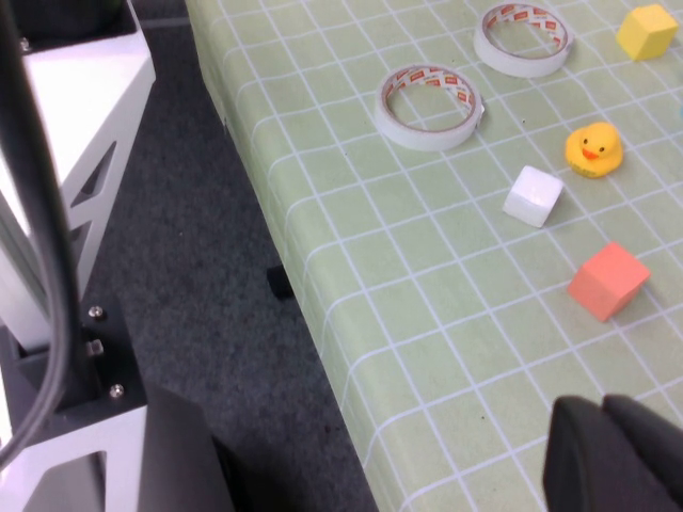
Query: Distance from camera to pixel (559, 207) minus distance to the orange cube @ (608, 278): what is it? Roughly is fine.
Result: 8 cm
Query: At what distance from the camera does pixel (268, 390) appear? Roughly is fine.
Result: 115 cm
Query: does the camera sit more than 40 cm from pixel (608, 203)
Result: yes
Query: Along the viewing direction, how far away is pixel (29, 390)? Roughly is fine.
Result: 33 cm
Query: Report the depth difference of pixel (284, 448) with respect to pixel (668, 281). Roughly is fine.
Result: 60 cm
